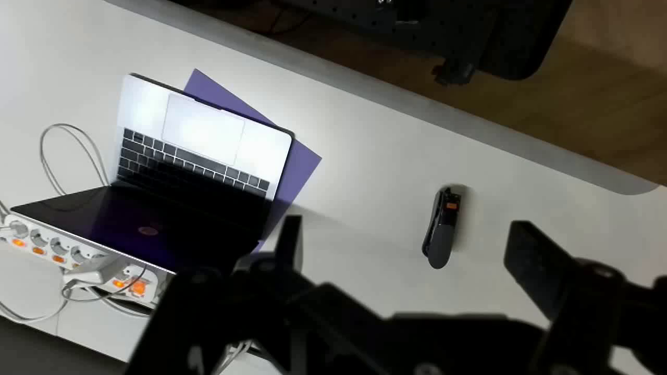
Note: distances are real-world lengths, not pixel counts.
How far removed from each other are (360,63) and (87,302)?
1.100 meters

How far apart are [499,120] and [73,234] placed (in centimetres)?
132.8

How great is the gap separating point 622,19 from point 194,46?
133.9 centimetres

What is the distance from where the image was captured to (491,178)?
0.636 m

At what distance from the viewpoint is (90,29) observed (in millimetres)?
635

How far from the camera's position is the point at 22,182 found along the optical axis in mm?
748

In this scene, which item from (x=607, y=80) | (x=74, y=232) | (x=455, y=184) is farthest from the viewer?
(x=607, y=80)

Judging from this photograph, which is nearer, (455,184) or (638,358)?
(638,358)

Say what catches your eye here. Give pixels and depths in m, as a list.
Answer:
- purple sheet [303, 162]: 0.664 m

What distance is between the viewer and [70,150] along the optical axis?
0.712m

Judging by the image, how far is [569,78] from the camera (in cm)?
130.8

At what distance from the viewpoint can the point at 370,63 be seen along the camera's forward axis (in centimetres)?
139.1

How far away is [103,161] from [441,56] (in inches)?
24.48

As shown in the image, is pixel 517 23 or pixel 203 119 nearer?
pixel 517 23

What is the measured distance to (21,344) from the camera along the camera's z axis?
0.869m

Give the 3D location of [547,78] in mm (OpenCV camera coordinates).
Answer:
(729, -380, 1317)

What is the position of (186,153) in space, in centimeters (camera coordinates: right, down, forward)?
(-26.3, -6.2, 67.5)

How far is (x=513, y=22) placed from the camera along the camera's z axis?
0.546 meters
